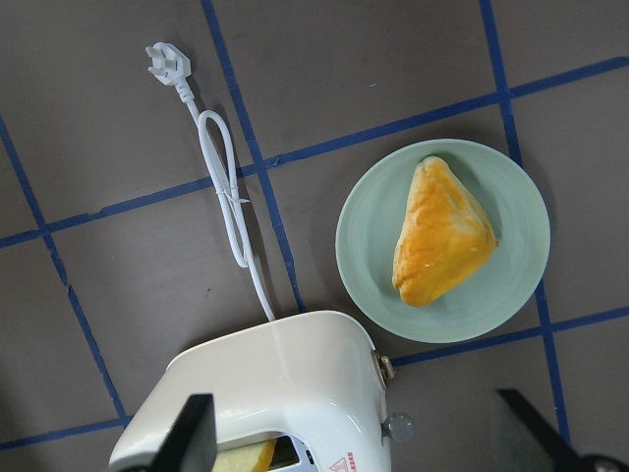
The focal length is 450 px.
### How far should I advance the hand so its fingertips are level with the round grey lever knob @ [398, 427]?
187 millimeters.

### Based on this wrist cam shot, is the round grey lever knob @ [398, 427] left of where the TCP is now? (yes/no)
No.

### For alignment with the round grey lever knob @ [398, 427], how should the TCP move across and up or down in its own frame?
Right 51 millimeters and down 109 millimeters.

